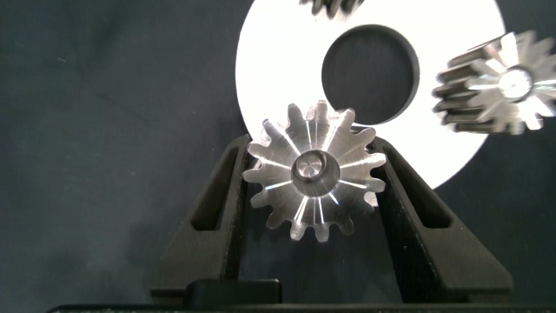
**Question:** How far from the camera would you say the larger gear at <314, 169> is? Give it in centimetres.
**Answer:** Roughly 9.5 centimetres.

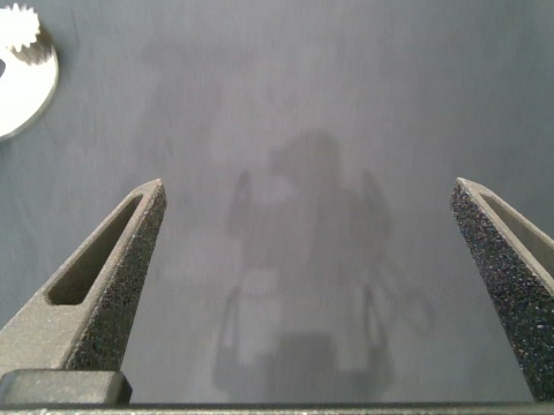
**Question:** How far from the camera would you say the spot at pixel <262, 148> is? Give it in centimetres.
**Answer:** Roughly 32.5 centimetres.

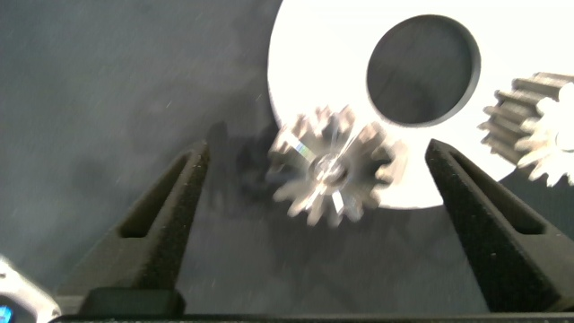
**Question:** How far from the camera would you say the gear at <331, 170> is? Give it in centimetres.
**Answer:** Roughly 11.3 centimetres.

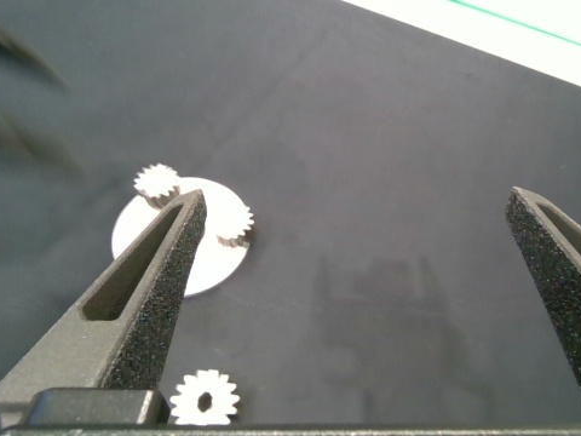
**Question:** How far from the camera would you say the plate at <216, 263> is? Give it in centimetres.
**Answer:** Roughly 40.9 centimetres.

